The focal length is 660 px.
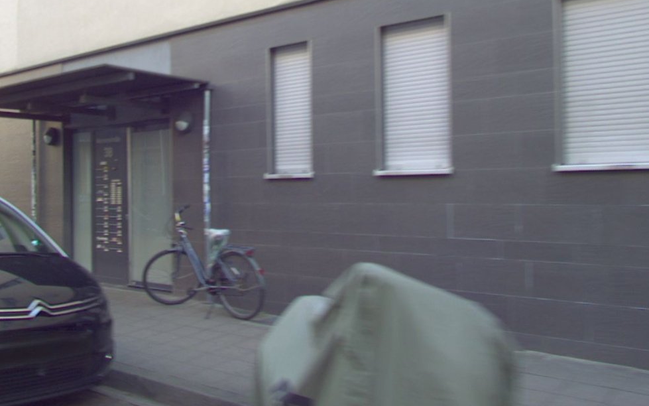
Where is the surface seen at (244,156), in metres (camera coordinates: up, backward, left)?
(0.50, -7.35, 0.90)

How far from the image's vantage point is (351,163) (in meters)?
6.60

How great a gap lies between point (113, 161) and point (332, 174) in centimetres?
371

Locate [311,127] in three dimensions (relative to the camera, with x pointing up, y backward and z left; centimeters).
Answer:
(76, -689, 14)

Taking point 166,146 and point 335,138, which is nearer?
point 335,138

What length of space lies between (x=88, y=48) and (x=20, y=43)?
1.90 metres

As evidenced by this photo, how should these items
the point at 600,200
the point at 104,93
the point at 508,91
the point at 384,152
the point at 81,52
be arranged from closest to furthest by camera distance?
the point at 600,200, the point at 508,91, the point at 384,152, the point at 104,93, the point at 81,52

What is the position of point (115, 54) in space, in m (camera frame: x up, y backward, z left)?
(1.95, -8.63, 2.82)

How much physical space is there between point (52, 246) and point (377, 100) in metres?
3.26

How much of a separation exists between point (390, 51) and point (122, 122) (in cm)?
400

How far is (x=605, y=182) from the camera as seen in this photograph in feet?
17.5

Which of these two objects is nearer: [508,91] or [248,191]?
[508,91]

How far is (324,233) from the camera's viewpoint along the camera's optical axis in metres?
6.77

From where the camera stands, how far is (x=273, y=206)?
7180 millimetres

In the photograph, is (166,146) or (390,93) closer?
(390,93)

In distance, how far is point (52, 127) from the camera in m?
9.49

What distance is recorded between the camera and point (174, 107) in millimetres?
7995

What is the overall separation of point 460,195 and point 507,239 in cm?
54

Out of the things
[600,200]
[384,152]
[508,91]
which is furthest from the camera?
[384,152]

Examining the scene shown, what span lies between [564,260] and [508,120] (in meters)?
1.18

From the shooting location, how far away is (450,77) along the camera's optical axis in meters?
6.14

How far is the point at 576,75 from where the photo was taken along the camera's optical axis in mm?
5519

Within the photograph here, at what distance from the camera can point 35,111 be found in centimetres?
926
